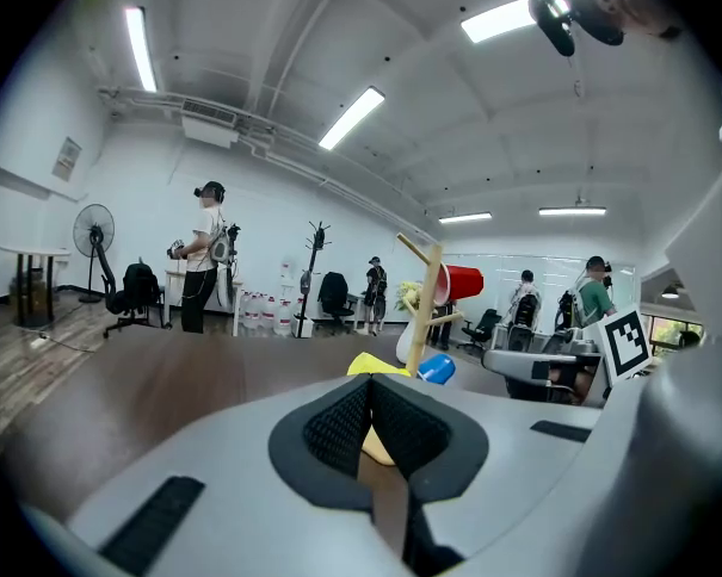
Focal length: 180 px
> please estimate depth for the point at x=473, y=240
4.24 metres.
> Is the point at x=285, y=142 less than 1 metre from the camera? (Y/N)
N.
> Please compute the straight-line distance between the point at x=403, y=146 and the point at x=285, y=142.
2.16 metres.
> What depth does the camera see the point at x=437, y=274 at?
0.26 metres.
